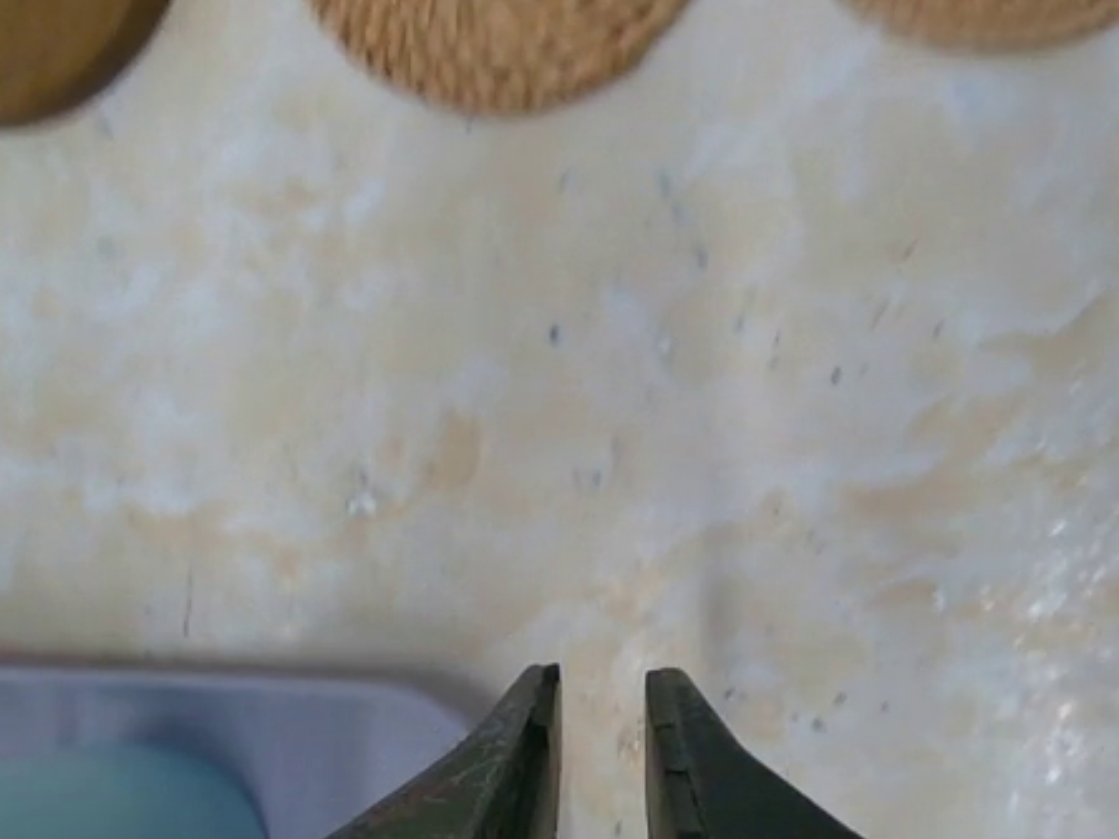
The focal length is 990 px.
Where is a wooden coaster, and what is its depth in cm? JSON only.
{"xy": [490, 23], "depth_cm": 22.5}
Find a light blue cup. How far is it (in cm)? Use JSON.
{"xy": [109, 804], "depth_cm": 22.5}
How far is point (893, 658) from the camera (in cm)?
22.2
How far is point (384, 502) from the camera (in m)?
0.243
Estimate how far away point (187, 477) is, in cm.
25.2
